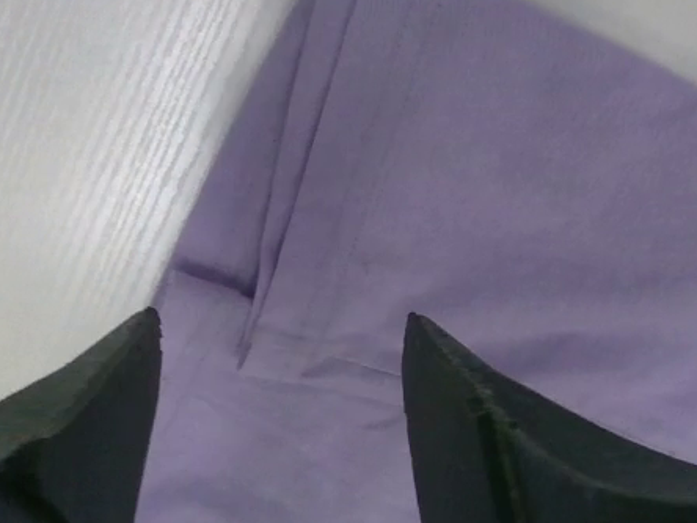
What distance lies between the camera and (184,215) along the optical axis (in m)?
0.197

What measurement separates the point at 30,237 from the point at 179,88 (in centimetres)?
6.5

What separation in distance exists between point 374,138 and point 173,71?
0.193 feet

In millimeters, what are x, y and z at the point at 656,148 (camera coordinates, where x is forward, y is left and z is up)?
(197, -86, 32)

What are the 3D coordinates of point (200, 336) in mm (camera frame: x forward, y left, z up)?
(210, 47, -24)

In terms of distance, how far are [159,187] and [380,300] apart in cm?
7.4

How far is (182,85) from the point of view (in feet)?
0.603

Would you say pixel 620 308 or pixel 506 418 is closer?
pixel 506 418

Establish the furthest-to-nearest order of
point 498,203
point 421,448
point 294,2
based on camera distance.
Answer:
1. point 498,203
2. point 294,2
3. point 421,448

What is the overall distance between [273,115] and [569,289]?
102 millimetres

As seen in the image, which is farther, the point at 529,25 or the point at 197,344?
the point at 197,344

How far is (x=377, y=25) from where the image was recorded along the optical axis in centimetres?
18.2

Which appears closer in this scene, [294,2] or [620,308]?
[294,2]

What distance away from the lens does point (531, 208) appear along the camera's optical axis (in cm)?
20.1

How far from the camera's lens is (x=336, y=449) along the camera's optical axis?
0.744 feet

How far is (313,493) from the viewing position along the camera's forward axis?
0.762ft

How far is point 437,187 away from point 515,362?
6.2 centimetres

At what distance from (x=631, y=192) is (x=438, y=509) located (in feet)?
0.405

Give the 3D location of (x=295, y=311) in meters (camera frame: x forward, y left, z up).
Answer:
(0.209, 0.017, -0.015)

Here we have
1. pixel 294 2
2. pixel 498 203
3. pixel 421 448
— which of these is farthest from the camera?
pixel 498 203

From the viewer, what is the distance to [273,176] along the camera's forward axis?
0.637ft

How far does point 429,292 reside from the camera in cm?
20.9

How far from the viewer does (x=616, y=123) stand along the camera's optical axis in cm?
19.4
